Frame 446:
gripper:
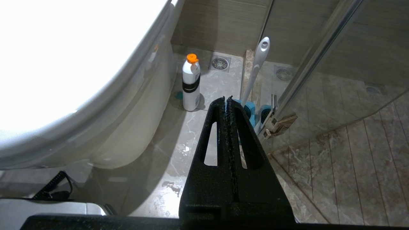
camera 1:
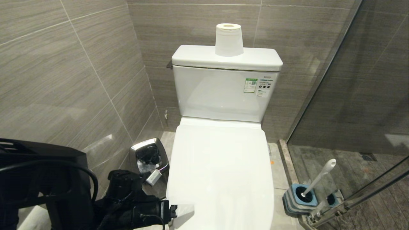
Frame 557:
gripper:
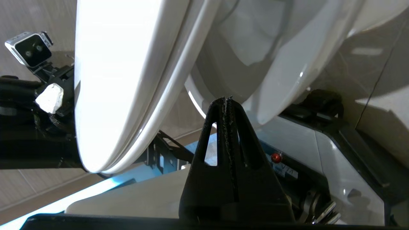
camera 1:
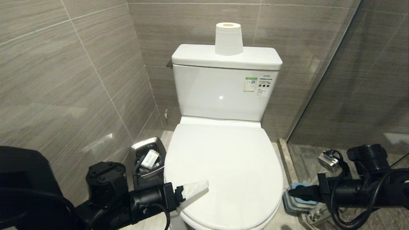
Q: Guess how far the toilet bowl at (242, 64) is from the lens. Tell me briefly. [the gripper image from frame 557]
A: 42.2 centimeters.
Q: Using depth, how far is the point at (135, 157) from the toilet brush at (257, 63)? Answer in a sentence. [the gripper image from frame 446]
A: My estimate is 50.0 centimeters.
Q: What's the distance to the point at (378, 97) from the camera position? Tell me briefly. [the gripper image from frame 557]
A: Looks like 53.4 centimeters.
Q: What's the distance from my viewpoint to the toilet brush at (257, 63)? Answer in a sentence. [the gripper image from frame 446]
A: It's about 44.7 centimeters away.
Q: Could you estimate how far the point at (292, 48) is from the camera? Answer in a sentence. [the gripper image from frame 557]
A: It's 23.5 centimeters away.
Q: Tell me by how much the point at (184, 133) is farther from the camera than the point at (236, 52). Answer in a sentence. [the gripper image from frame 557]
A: Depth difference is 64.9 centimeters.
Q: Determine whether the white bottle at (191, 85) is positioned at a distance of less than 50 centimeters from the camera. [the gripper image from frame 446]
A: no
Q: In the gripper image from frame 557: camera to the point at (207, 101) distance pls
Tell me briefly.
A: Depth: 40.2 centimeters.
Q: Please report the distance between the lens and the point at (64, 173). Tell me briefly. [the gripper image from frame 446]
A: 68.5 centimeters.
